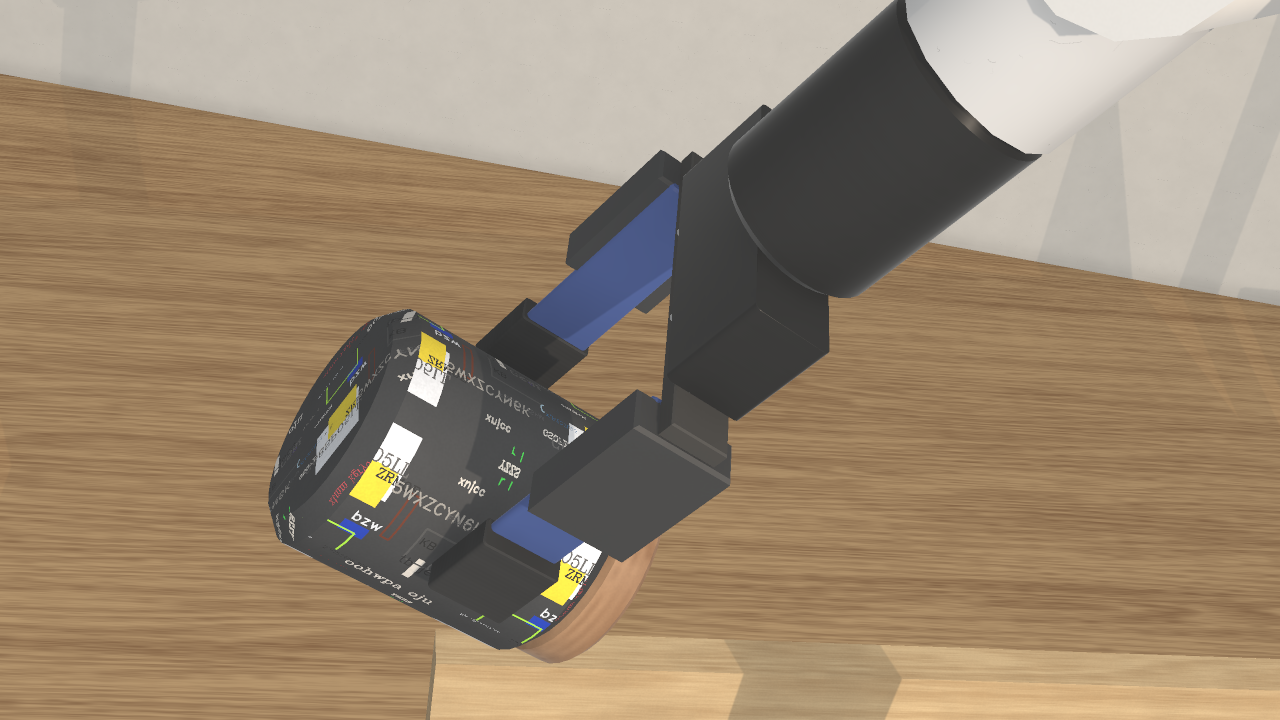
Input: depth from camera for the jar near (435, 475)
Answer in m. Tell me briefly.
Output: Maybe 0.46 metres.
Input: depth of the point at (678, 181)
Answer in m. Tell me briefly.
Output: About 0.47 metres.
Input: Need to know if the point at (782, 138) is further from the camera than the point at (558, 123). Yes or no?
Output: No
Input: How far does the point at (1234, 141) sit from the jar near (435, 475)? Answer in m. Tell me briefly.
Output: Close to 3.29 metres.
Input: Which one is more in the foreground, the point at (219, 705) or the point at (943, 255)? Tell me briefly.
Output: Looks like the point at (219, 705).
